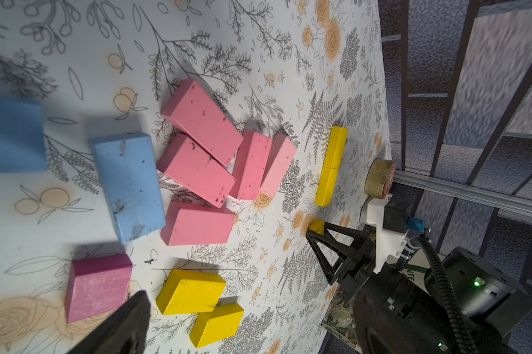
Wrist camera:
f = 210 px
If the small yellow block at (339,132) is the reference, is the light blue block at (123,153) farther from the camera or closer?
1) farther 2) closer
2
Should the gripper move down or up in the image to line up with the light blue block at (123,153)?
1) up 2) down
1
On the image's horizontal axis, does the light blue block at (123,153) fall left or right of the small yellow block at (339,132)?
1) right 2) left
2
